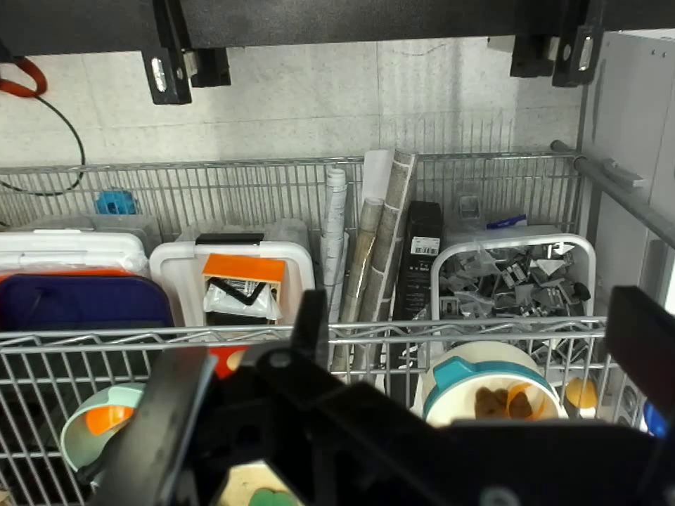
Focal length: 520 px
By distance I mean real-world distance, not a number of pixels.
Input: Between the spot at pixel 175,341 and the spot at pixel 4,427, how far is it?
Output: Approximately 246 millimetres.
Input: quick q: the spot at pixel 444,229 farther from cam than the spot at pixel 115,365? Write 1 for yes and 0 for no.
Output: 1
Input: So which is further, the spot at pixel 175,341 or the spot at pixel 530,88?
Output: The spot at pixel 530,88, it's more distant.
